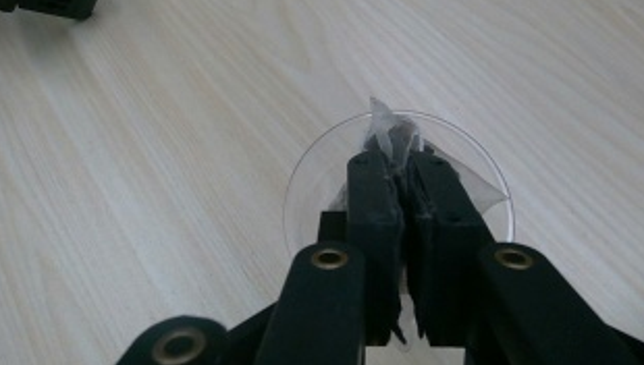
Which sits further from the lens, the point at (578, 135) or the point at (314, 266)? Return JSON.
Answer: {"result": "point at (578, 135)"}
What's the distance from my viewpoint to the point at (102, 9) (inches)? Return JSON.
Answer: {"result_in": 11.6}
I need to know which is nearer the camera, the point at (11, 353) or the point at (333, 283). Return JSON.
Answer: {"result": "point at (333, 283)"}
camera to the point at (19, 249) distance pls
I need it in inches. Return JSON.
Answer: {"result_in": 9.5}
